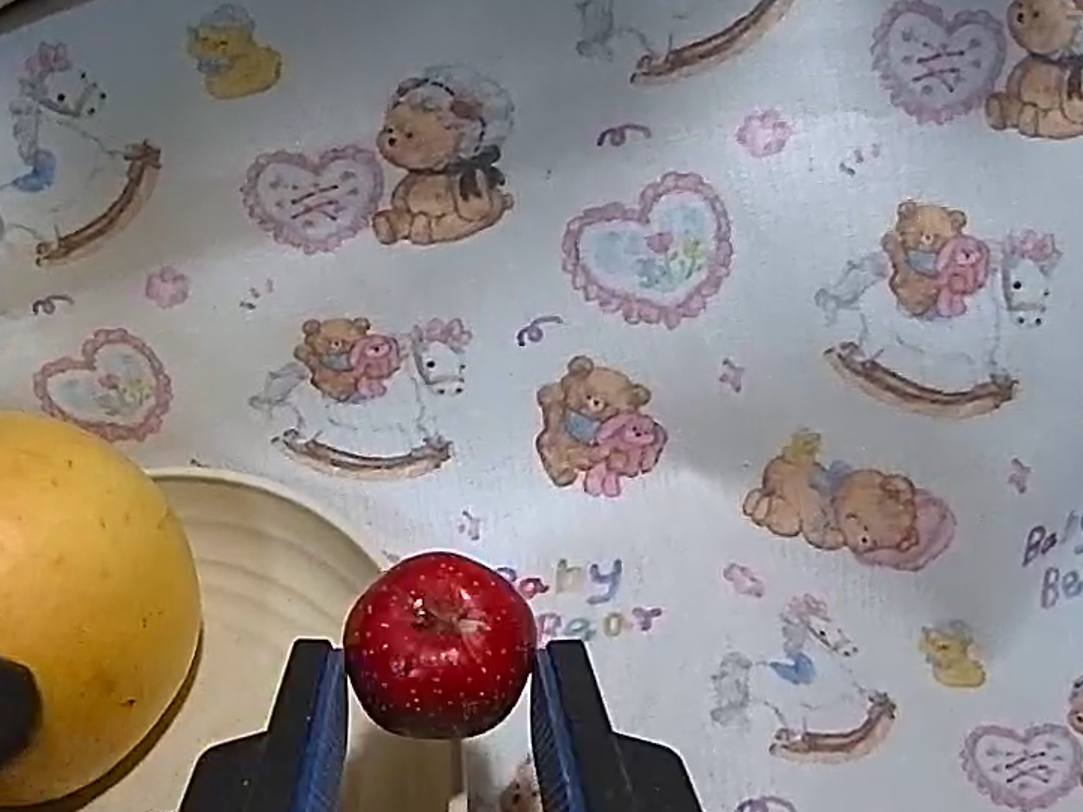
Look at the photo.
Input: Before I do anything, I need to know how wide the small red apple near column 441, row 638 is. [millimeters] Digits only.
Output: 25
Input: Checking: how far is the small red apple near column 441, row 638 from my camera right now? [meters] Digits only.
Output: 0.113
